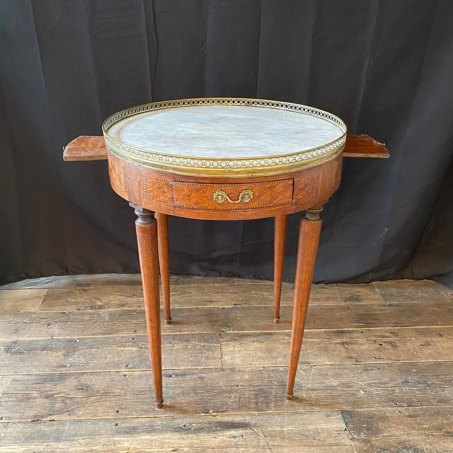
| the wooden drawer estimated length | 0.30 meters |
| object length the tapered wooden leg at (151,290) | 0.56 meters |
